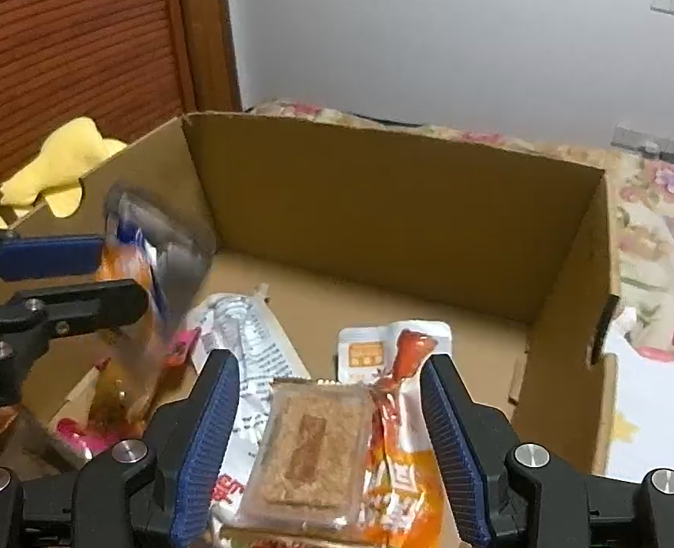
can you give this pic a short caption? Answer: robot grippers over a box of packaged snacks
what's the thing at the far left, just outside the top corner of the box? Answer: it's a soft-looking yellow thing, maybe a plush toy.
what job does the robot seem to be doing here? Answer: moving packaged snacks into or out of a box
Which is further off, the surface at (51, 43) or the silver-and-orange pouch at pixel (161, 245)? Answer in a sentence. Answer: For the surface at (51, 43) versus the silver-and-orange pouch at pixel (161, 245), the deeper object is the surface at (51, 43).
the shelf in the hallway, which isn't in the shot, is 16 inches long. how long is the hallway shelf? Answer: the hallway shelf is 16 inches long.
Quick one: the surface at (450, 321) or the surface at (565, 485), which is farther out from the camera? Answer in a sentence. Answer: Of the surface at (565, 485) and the surface at (450, 321), the one with the larger depth is the surface at (450, 321).
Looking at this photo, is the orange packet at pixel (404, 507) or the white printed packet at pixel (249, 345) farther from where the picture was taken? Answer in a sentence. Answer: From the camera's viewpoint, the farther of the orange packet at pixel (404, 507) and the white printed packet at pixel (249, 345) is the white printed packet.
